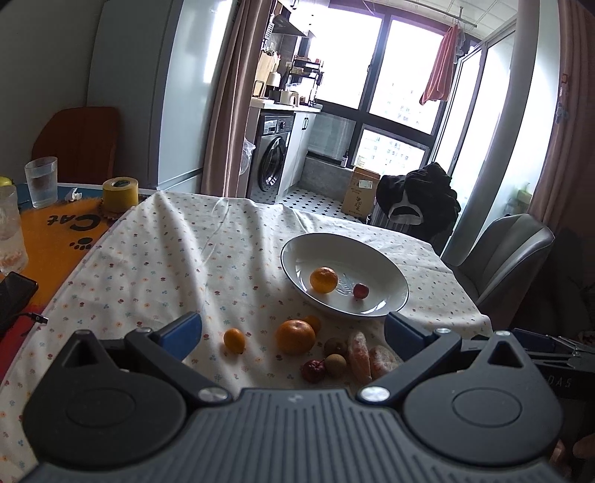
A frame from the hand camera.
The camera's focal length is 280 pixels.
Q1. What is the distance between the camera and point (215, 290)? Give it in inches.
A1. 14 inches, roughly.

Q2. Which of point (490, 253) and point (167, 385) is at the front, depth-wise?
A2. Closer: point (167, 385)

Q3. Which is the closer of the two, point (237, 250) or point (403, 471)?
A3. The nearer one is point (403, 471).

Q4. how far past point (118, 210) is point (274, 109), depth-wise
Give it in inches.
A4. Just about 49 inches.

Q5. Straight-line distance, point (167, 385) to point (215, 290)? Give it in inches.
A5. roughly 13 inches

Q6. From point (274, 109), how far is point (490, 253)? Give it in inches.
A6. My estimate is 62 inches.

